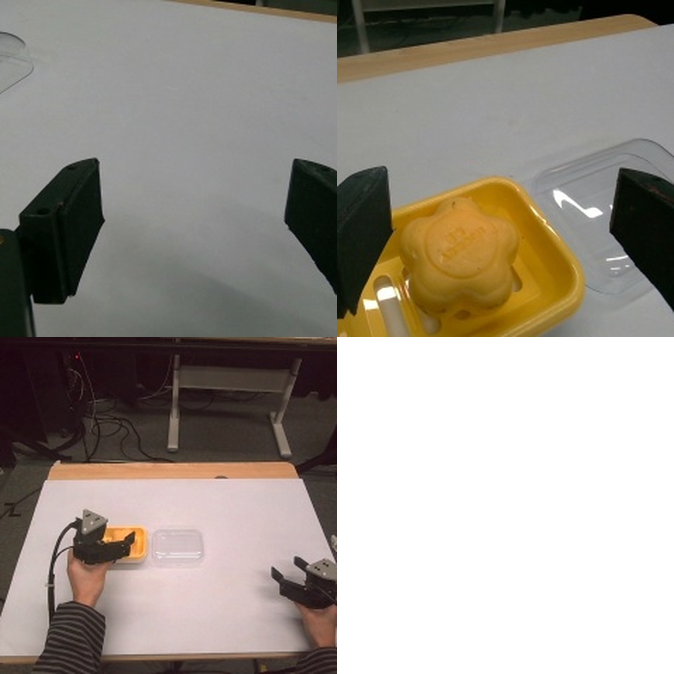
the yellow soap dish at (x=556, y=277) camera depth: 175 mm
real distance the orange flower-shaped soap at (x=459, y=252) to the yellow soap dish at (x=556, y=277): 60 mm
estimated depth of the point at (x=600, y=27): 537 mm
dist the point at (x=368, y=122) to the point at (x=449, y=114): 77 mm
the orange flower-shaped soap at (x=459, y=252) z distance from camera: 151 mm
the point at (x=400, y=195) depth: 222 mm
